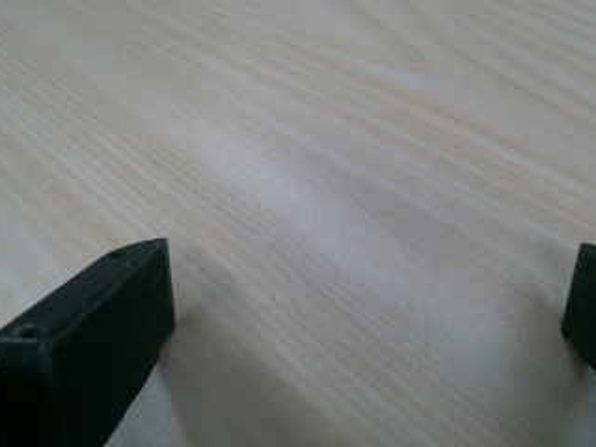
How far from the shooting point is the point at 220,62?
140 millimetres

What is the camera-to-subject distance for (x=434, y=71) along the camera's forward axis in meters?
0.13

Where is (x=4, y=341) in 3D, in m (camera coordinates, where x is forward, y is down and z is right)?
(0.051, 0.014, -0.035)

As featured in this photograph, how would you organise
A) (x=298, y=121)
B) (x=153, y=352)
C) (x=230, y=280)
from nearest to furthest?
(x=153, y=352) < (x=230, y=280) < (x=298, y=121)

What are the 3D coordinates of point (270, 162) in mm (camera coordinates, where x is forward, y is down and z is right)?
(120, -18, -8)

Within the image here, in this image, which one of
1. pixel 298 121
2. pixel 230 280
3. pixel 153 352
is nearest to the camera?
pixel 153 352

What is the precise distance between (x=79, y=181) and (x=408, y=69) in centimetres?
10.9

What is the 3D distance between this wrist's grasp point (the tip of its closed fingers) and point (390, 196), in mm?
17

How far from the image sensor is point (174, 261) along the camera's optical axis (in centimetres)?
10.7

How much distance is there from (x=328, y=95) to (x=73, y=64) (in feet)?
0.29

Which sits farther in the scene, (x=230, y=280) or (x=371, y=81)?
(x=371, y=81)

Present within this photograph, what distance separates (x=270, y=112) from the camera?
12.9 cm

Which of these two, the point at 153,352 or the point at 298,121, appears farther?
the point at 298,121

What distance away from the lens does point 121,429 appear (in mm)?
90

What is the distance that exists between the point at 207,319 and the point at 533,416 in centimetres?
7.8

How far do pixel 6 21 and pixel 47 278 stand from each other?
0.11 m

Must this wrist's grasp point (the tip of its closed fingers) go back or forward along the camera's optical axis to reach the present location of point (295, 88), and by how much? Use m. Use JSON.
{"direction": "forward", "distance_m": 0.022}

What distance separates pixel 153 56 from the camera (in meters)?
0.14

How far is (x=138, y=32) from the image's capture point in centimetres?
15.0

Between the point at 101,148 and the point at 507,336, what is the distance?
0.408ft

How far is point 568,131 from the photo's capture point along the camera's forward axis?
11.9 cm

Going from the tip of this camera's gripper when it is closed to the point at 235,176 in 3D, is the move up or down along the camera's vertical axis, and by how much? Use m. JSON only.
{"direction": "up", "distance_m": 0.020}

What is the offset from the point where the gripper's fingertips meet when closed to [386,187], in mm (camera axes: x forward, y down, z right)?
(3, -17, 8)

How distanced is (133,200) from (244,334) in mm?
51

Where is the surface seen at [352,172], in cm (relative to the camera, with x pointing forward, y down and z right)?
(11.7, -1.5, 1.6)

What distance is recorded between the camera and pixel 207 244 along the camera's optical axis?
0.11m

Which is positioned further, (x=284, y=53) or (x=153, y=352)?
(x=284, y=53)
